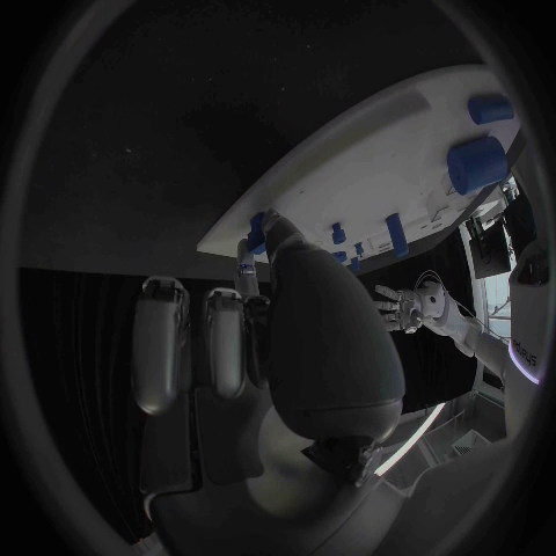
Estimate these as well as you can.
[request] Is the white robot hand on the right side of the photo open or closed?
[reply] Open, with fingers spread
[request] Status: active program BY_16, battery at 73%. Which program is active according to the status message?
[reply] BY_16
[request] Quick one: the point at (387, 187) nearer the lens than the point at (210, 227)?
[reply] yes
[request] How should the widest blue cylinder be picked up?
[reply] With a wide, steady grip around its sides
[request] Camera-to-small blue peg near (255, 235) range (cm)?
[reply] 13.1 centimetres
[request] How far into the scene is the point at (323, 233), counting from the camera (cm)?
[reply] 15.9 centimetres
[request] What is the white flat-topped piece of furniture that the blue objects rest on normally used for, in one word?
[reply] Support
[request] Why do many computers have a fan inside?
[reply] A fan moves air over hot parts to keep them from overheating.
